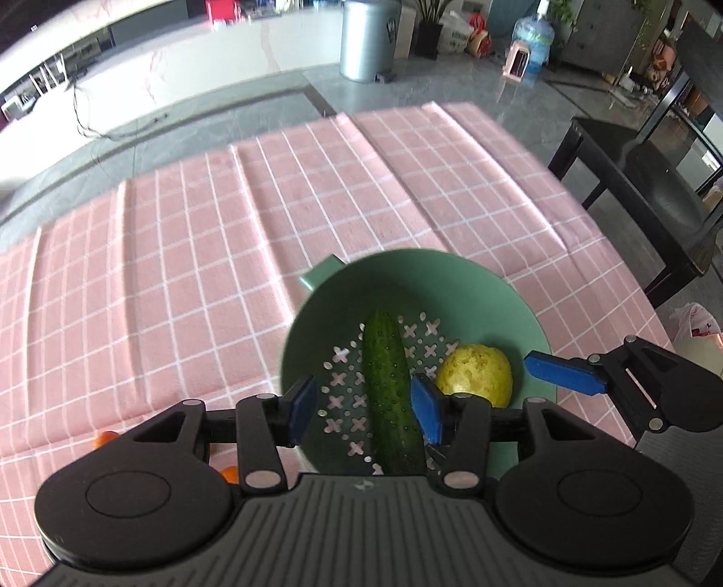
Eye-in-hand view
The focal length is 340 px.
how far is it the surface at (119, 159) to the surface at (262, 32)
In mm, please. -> 807 millimeters
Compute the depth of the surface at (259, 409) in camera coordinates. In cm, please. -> 9.2 centimeters
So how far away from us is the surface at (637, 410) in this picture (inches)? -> 4.7 inches
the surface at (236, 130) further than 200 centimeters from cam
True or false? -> false
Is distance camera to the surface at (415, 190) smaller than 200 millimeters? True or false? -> false
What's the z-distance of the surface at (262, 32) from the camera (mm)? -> 1072 millimeters
